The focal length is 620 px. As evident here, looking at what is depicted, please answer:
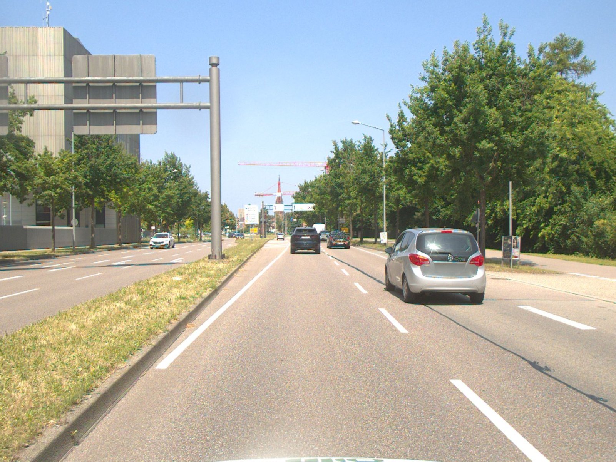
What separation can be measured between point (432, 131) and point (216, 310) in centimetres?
1684

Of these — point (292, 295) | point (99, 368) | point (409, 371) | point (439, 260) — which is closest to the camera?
point (99, 368)

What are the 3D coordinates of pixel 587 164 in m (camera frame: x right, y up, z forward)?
(16.66, 3.79, 37.21)

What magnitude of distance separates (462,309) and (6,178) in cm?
3244

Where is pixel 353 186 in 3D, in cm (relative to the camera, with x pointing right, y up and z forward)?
(423, 392, 5788)

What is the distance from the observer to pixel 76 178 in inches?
1829

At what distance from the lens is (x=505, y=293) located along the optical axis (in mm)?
15656

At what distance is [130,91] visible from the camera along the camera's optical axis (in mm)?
24638

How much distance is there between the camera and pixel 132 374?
19.8 feet

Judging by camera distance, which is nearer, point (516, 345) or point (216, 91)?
point (516, 345)

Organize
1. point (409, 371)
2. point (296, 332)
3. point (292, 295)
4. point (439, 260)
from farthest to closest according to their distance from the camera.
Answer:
point (292, 295) → point (439, 260) → point (296, 332) → point (409, 371)

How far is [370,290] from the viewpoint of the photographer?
1616 cm

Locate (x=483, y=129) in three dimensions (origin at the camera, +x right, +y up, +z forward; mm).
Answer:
(7032, 3888, 24947)

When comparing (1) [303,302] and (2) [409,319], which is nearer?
(2) [409,319]

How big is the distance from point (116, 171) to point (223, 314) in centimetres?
4702

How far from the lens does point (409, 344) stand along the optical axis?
8.55 metres

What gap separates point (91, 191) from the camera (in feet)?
177

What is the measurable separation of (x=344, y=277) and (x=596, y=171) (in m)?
24.8

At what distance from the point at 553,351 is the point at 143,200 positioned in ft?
214

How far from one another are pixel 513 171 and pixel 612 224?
6.78m

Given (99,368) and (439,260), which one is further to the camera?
(439,260)

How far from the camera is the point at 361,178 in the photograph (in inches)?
2186

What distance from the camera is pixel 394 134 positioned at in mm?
36976
